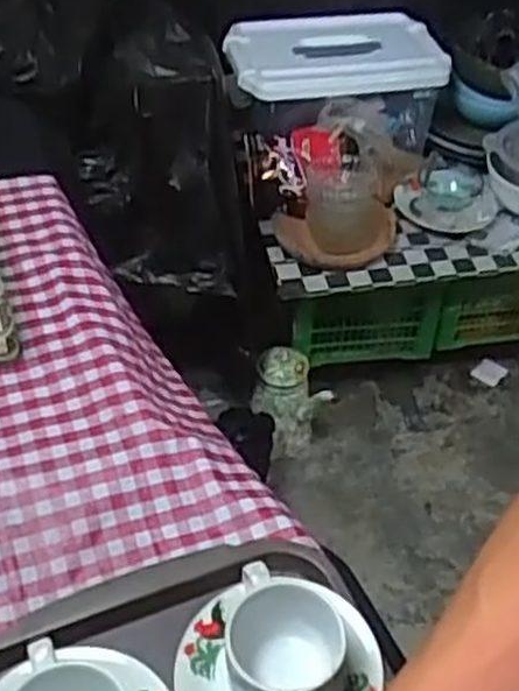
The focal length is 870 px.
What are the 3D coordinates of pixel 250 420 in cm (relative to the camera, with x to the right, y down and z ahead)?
(-1.5, 12.4, 144.6)

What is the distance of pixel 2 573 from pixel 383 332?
1035 mm

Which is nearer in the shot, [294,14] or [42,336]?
[42,336]

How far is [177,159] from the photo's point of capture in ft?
3.866

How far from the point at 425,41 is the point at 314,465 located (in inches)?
32.34

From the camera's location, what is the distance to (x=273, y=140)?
1.434m

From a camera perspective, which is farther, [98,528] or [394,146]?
[394,146]

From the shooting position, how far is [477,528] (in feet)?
4.953

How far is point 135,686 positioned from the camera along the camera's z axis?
1.996ft

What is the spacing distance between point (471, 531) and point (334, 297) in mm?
489

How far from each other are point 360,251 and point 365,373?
37.4cm

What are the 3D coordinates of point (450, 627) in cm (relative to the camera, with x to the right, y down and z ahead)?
(9.4, 13.9, 41.9)

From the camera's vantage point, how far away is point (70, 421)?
2.443 ft

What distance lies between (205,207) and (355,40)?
1.759ft

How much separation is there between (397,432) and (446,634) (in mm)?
1255

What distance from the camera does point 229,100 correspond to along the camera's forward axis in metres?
1.430

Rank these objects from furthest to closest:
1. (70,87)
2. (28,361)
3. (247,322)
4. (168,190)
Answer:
(247,322)
(168,190)
(70,87)
(28,361)

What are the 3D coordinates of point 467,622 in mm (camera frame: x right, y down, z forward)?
(101, 135, 414)

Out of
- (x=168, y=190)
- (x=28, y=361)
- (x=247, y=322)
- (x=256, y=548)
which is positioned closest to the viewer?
(x=256, y=548)

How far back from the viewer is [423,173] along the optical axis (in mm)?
1587

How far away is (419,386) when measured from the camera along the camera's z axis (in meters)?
1.754

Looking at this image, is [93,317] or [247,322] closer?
[93,317]

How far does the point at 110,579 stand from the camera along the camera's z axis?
677 millimetres
